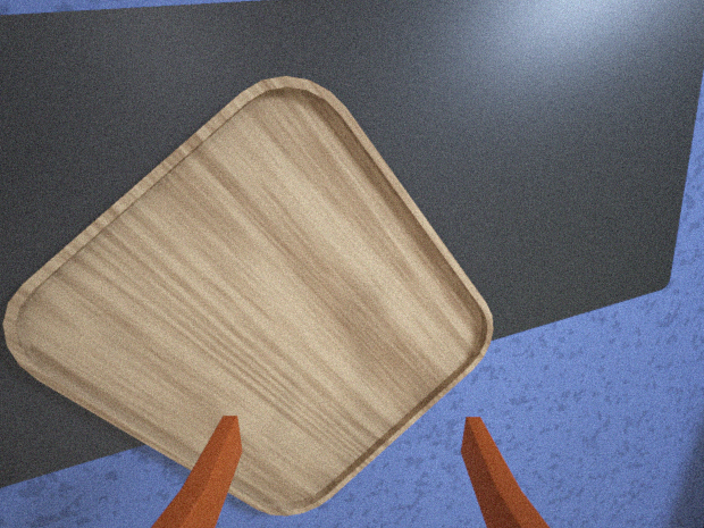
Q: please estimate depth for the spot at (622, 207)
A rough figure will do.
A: The estimated depth of the spot at (622, 207) from the camera is 0.29 meters.
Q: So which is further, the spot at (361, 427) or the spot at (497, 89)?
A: Of the pair the spot at (361, 427) and the spot at (497, 89), the one farther out is the spot at (361, 427).
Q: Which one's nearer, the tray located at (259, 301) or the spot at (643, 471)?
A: Comparing the tray located at (259, 301) and the spot at (643, 471), the smaller distance from the camera belongs to the tray located at (259, 301).
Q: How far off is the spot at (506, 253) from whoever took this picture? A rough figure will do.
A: The distance between the camera and the spot at (506, 253) comes out to 0.27 meters.
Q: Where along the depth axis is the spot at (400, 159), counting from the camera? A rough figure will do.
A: The spot at (400, 159) is at a depth of 0.23 meters.
